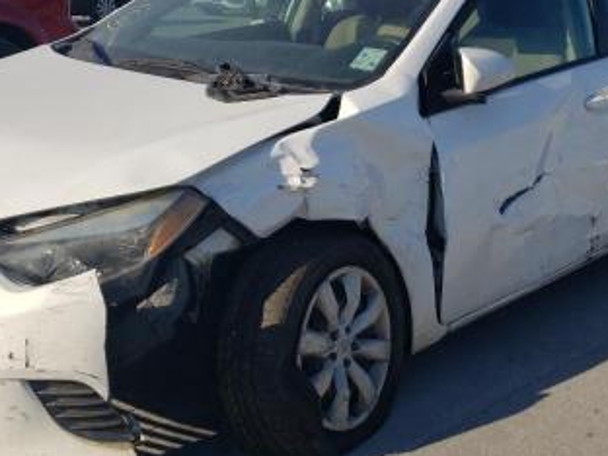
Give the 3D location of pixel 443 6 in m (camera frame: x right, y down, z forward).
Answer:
(0.49, -0.78, 3.62)

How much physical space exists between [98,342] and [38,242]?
0.31 meters

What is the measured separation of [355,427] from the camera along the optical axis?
10.7 ft

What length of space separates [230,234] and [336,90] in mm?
713

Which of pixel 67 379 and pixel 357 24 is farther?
pixel 357 24

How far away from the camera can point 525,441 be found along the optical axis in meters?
3.41

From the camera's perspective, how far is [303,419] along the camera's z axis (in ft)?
9.98

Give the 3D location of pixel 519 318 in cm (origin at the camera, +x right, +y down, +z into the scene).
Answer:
(90, 38, 440)

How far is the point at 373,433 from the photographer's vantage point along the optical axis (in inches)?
132

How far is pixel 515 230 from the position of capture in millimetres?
3721

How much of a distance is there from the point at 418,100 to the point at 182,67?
888 millimetres

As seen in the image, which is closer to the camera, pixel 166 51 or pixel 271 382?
pixel 271 382

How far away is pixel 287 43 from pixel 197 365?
1417 mm

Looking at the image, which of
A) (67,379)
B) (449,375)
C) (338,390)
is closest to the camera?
(67,379)

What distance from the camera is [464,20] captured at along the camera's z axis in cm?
366

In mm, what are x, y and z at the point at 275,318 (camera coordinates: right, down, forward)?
(-80, 251, 2906)

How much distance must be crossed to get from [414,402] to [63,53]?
199cm

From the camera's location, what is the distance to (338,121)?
10.3ft

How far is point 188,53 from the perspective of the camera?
3.84 metres

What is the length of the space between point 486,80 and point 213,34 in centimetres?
123

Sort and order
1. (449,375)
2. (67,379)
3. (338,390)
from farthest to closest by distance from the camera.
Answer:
(449,375) > (338,390) > (67,379)

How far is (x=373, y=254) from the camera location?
10.5 feet

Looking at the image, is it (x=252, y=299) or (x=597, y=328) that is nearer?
(x=252, y=299)
